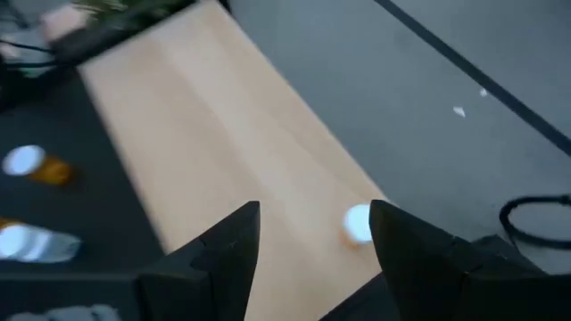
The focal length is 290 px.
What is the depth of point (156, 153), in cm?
30.6
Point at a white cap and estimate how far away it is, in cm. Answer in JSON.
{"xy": [24, 157], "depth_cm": 41.4}
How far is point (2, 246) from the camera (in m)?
0.351
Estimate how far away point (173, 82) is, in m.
0.340
